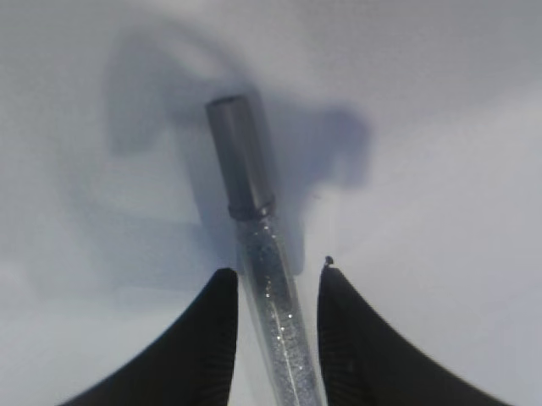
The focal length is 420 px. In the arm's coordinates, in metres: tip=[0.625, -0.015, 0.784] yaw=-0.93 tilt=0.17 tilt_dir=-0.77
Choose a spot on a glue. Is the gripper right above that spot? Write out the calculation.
Glue: pixel (263, 279)
Where the gripper would land: (274, 281)
Gap right in the picture ≈ -0.004 m
Gap up in the picture ≈ 0.000 m
Picture right, in the arm's axes = (cos(yaw), sin(yaw)) = (cos(-0.93), sin(-0.93)) = (0.598, -0.802)
Picture up, in the arm's axes = (-sin(yaw), cos(yaw)) = (0.802, 0.598)
Move = gap right × picture right + gap up × picture up = -0.004 × (0.598, -0.802) + 0.000 × (0.802, 0.598) = (-0.002, 0.003) m
Target = tip + move = (0.625, -0.015) + (-0.002, 0.003) = (0.623, -0.012) m
Distance to move = √((-0.002)² + 0.003²) = 0.004 m
Lined up (within 0.02 m)? 0.004 < 0.02, so yes
